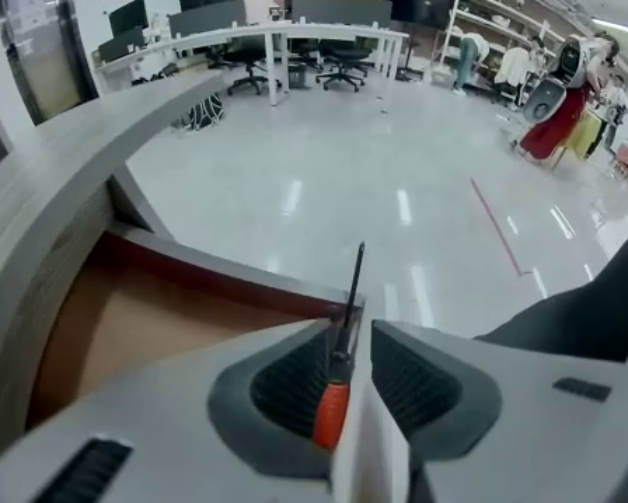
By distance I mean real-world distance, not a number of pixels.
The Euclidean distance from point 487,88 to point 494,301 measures 4.58 m.
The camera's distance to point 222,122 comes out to 1.61 m.
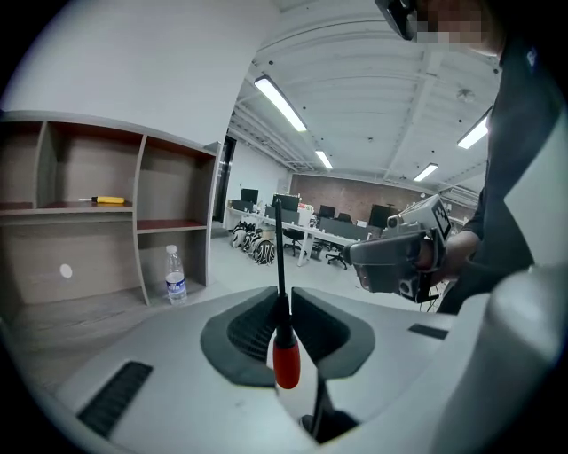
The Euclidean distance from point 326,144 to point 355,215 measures 2.44 m.
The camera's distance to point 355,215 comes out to 4.08 m.
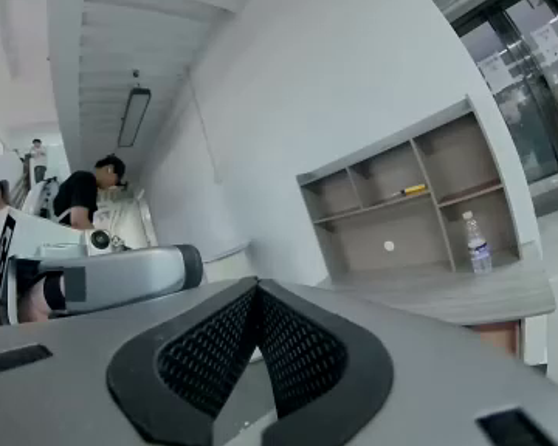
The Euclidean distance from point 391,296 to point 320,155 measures 0.74 m.
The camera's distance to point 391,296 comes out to 0.86 m.
